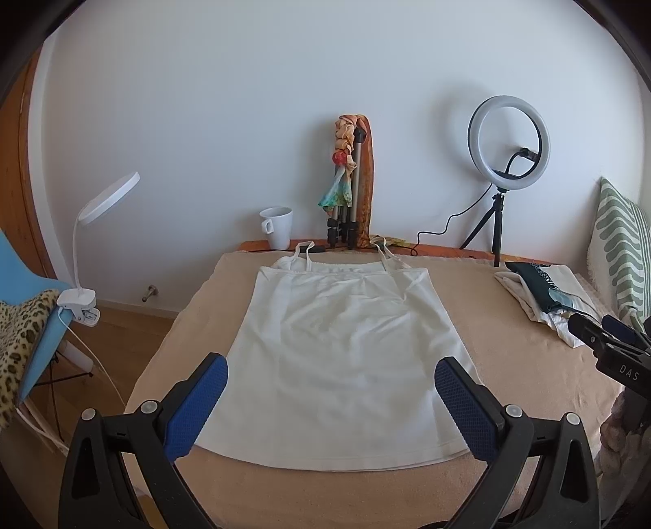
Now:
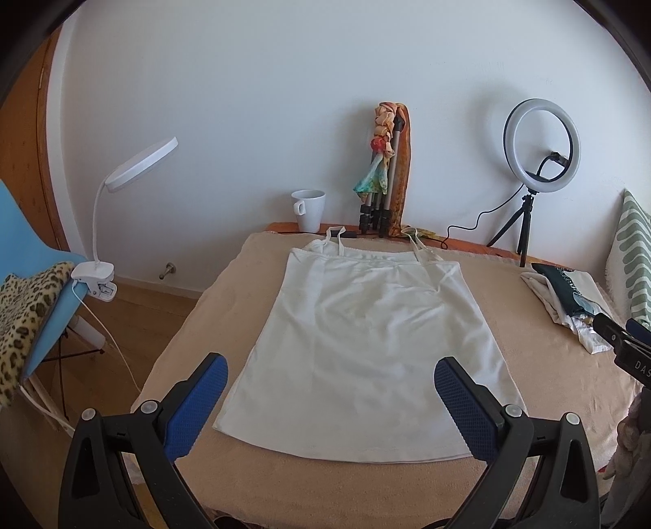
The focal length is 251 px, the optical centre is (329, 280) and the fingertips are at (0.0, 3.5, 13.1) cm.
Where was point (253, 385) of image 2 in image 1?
[224, 400]
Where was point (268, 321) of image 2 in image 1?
[236, 340]
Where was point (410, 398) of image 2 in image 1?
[374, 408]
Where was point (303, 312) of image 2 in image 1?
[269, 330]
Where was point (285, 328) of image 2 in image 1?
[251, 346]
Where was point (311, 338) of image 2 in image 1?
[276, 355]
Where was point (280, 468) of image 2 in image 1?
[249, 477]
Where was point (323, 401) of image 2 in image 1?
[288, 413]
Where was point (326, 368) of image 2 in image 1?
[291, 382]
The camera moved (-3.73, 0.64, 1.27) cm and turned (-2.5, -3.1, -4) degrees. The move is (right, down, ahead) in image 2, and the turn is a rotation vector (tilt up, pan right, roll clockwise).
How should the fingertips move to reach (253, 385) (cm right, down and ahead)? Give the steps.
In image 1: (224, 400)
Lens distortion: too large to triangulate
Estimated depth ≈ 26.2 cm
Right of the camera ≈ -8.7 cm
Down from the camera ≈ 12.1 cm
From the fingertips = (right, down, depth) - fingertips = (-8.7, 12.1, 26.2) - (0.0, 3.5, 13.1) = (-8.7, 8.6, 13.1) cm
Between the fingers? no
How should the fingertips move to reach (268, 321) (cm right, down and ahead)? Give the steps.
In image 1: (236, 340)
Lens distortion: too large to triangulate
Estimated depth ≈ 34.4 cm
Right of the camera ≈ -8.6 cm
Down from the camera ≈ 5.7 cm
From the fingertips = (right, down, depth) - fingertips = (-8.6, 5.7, 34.4) - (0.0, 3.5, 13.1) = (-8.6, 2.2, 21.3) cm
Between the fingers? no
